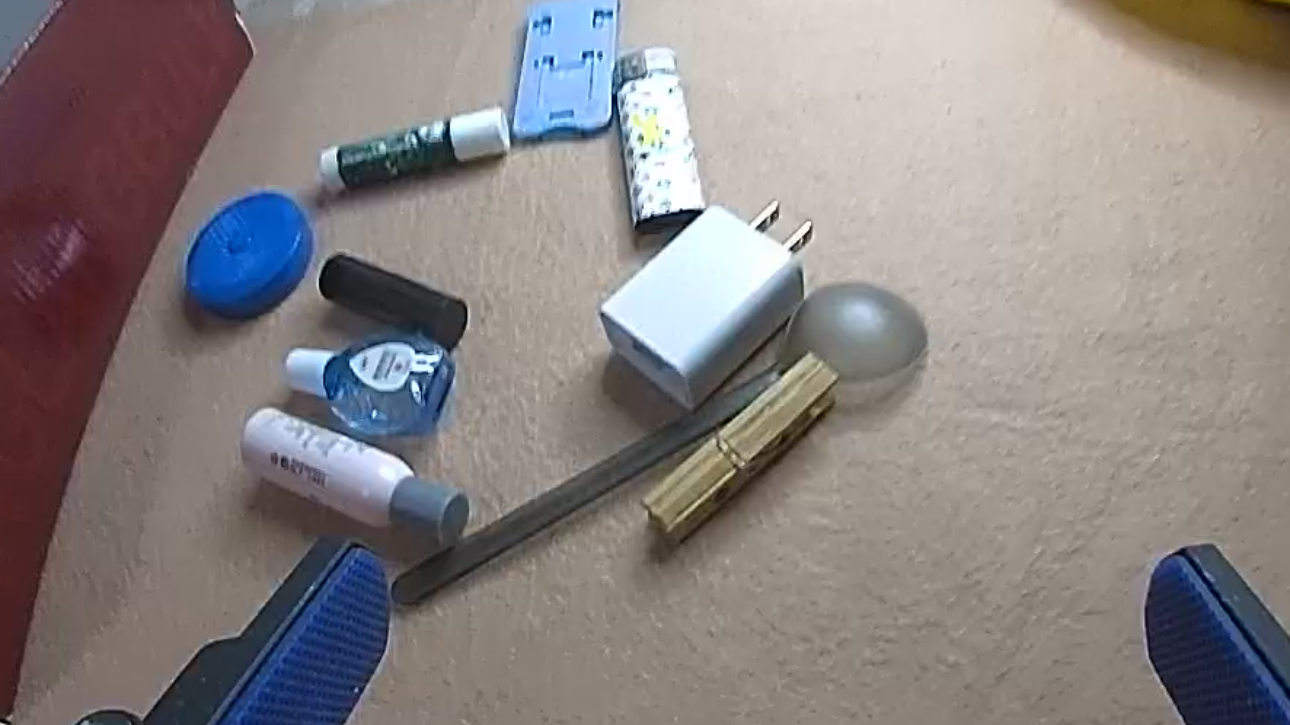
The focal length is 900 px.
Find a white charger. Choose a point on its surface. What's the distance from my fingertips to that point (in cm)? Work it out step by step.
Where the fingertips would meet: pixel (770, 534), depth ~ 12.9 cm
White charger: pixel (699, 302), depth ~ 23.9 cm
Forward = object depth - fingertip depth = 23.9 - 12.9 = 11.0 cm
Right of the fingertips ~ -1.8 cm
Down from the fingertips ~ -3.2 cm
Total distance = sqrt(forward**2 + right**2 + down**2) = sqrt(11.0**2 + (-1.8)**2 + (-3.2)**2) = 11.6 cm
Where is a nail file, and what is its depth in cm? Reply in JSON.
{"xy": [568, 501], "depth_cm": 22.8}
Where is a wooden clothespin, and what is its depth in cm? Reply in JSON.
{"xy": [743, 449], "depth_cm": 22.4}
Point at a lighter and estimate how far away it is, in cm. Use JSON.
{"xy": [655, 140], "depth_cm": 29.4}
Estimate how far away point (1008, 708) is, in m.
0.19
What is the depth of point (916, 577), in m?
0.21
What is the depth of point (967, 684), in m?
0.20
